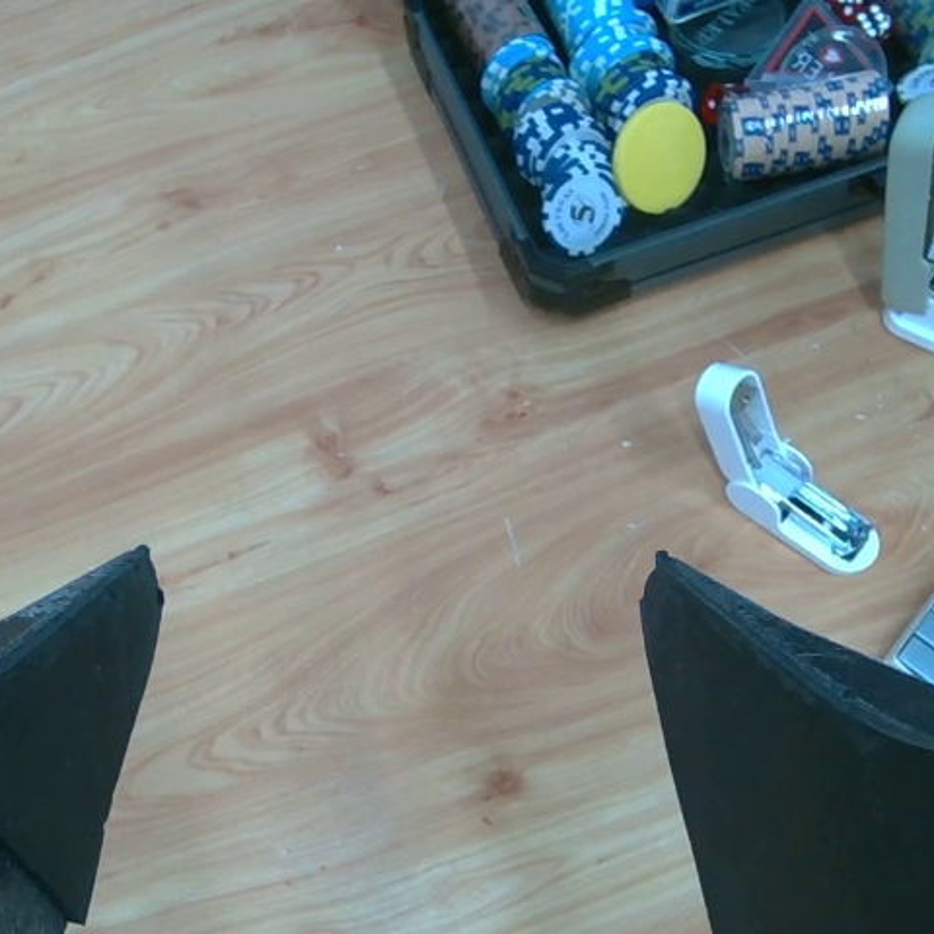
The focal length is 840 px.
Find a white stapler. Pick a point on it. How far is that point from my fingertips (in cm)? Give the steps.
Where the fingertips would meet: at (400, 574), depth ≈ 14.9 cm
White stapler: at (773, 491), depth ≈ 35.5 cm
Forward = object depth - fingertip depth = 35.5 - 14.9 = 20.6 cm
Right of the fingertips ≈ 15.6 cm
Down from the fingertips ≈ -1.1 cm
Distance = sqrt(forward^2 + right^2 + down^2) = sqrt(20.6^2 + 15.6^2 + (-1.1)^2) = 25.9 cm
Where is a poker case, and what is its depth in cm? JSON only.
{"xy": [740, 218], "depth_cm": 37.7}
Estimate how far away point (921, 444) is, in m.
0.376
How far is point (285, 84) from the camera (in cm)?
49.5
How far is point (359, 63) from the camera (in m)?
0.494
